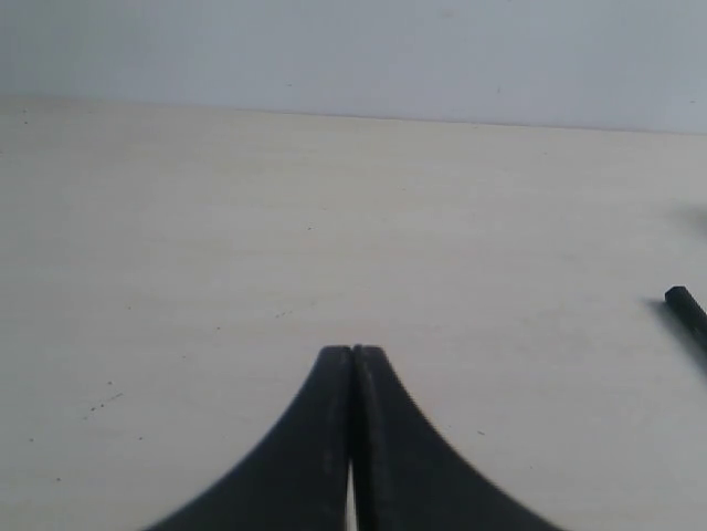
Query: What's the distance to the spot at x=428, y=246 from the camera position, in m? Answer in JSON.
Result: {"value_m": 0.456}
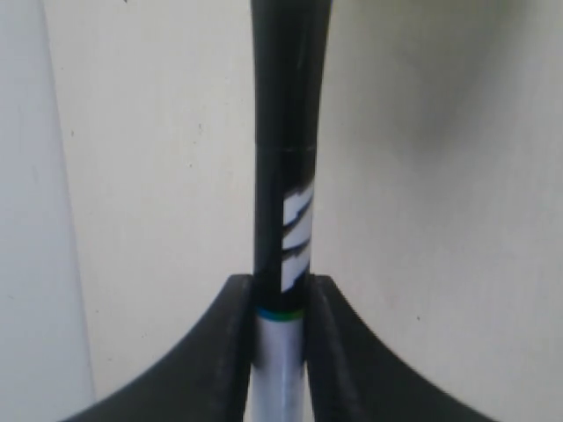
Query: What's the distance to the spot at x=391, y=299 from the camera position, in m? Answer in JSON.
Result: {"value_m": 0.157}
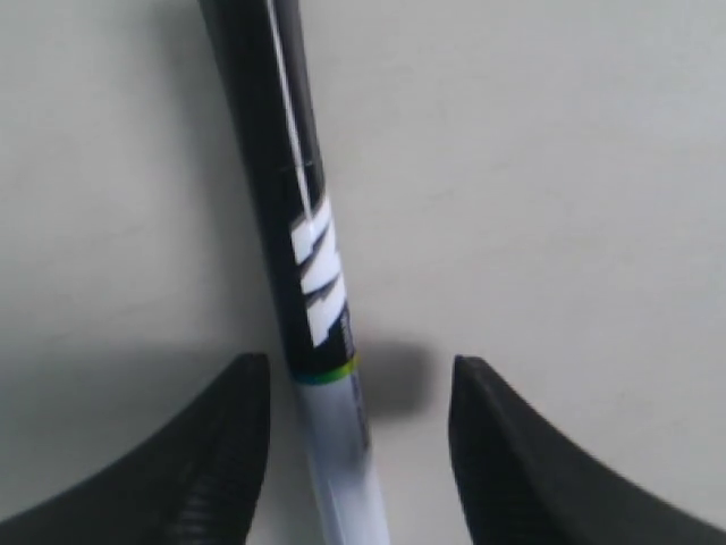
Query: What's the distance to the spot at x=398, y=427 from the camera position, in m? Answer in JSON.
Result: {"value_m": 0.134}
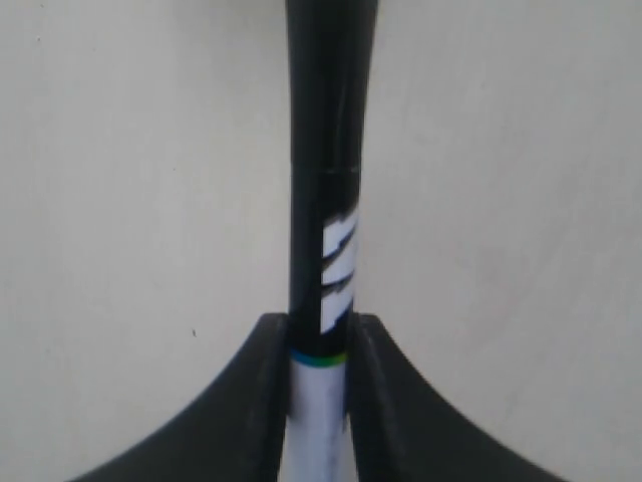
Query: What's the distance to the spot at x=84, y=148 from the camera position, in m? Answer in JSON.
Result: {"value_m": 0.180}
